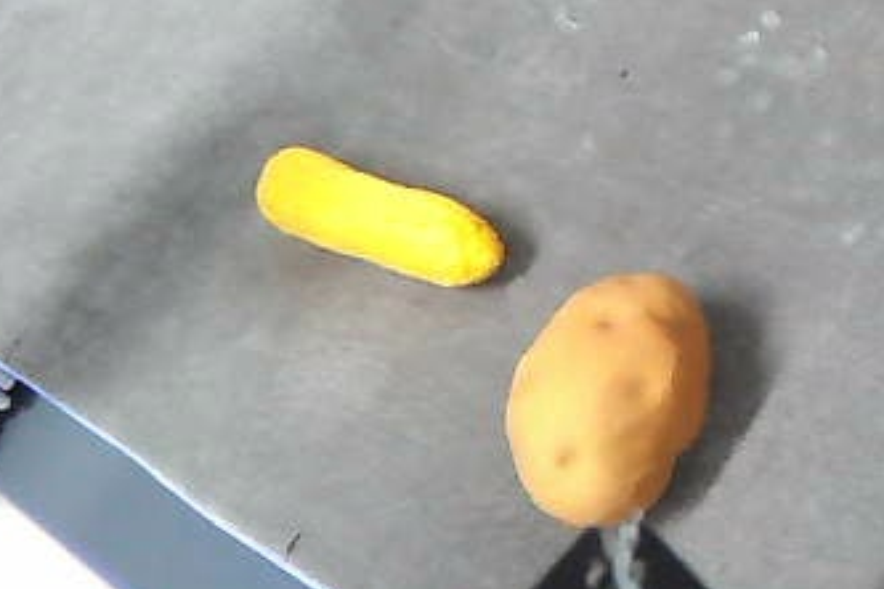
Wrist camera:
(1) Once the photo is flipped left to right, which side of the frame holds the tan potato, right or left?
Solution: Left.
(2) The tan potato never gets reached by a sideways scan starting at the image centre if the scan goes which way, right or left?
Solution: Left.
